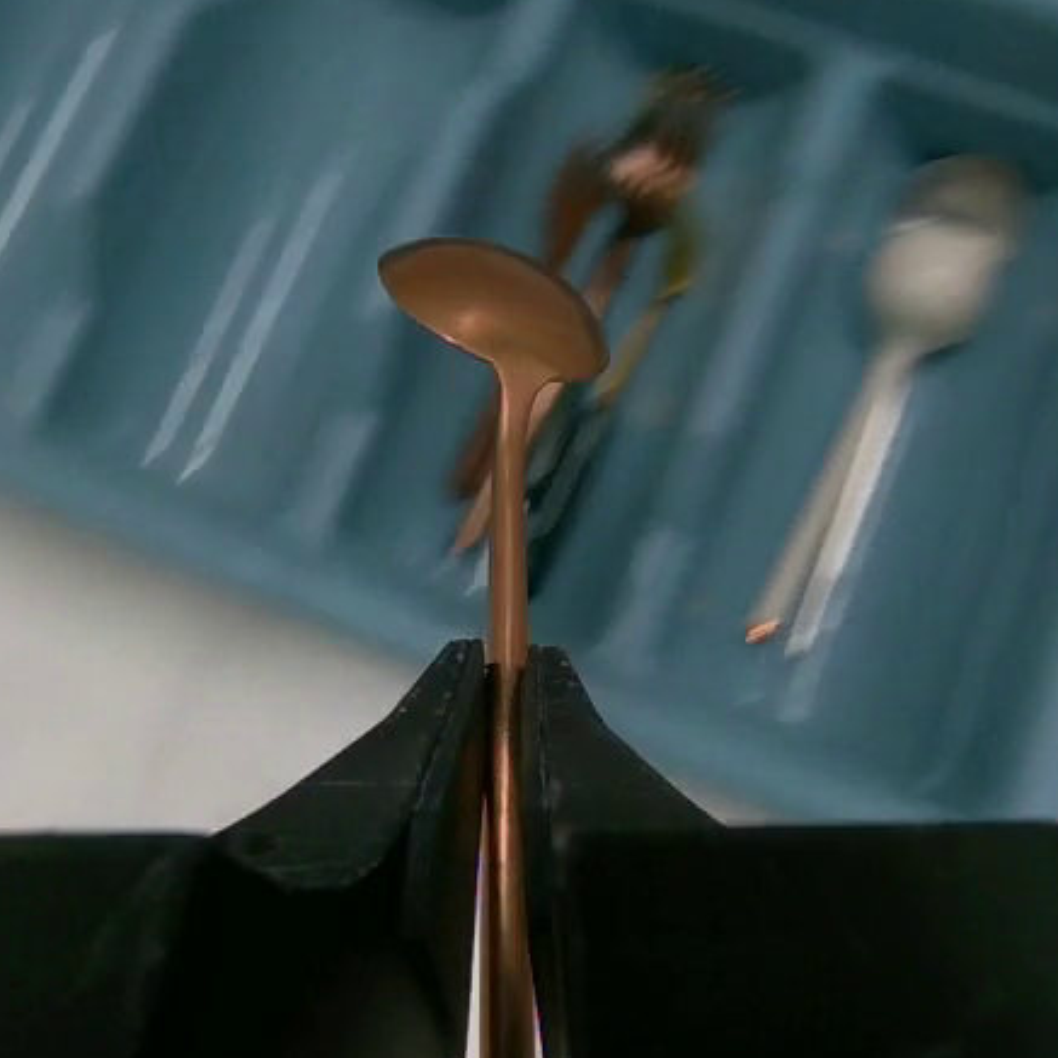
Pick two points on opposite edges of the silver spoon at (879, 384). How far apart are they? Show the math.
Real size: about 21.0 cm
Edge pixels: (751, 641), (991, 160)
Size in the image = sqrt((991 - 751)^2 + (641 - 160)^2) = 538 px
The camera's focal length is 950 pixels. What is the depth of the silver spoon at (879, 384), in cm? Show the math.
Depth = focal length * real size / size in the image = 950 * 21.0 / 538 = 37.1 cm
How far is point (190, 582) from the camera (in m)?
0.38
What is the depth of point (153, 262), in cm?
36.4
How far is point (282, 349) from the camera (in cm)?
37.9
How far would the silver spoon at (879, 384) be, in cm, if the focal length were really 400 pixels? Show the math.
Depth = focal length * real size / size in the image = 400 * 21.0 / 538 = 15.6 cm
